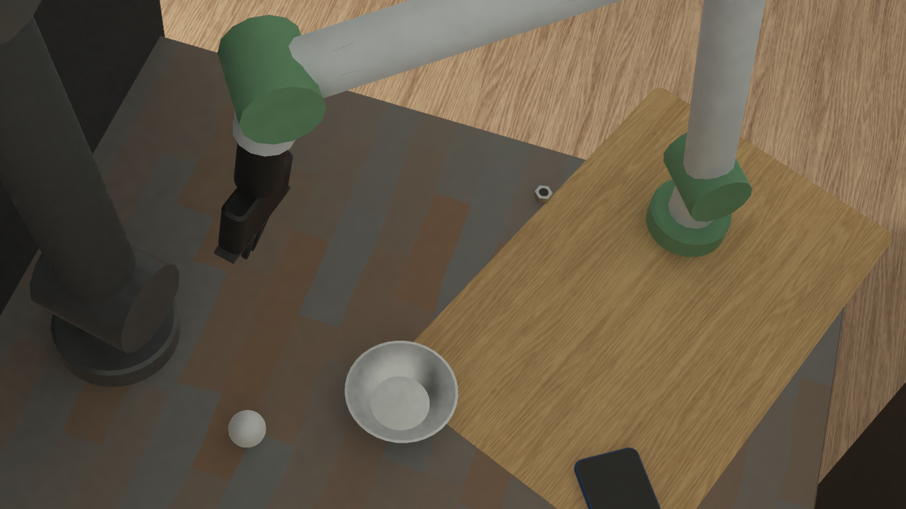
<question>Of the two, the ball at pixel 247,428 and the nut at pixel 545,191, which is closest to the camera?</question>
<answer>ball</answer>
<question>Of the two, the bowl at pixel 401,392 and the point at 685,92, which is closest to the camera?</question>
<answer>bowl at pixel 401,392</answer>
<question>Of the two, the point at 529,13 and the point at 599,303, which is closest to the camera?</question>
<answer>point at 529,13</answer>
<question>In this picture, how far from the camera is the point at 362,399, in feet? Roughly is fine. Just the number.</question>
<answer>5</answer>
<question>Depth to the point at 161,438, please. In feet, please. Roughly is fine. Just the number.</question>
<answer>5</answer>
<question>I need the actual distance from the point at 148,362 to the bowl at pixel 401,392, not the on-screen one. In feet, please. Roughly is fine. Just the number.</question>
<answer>1</answer>
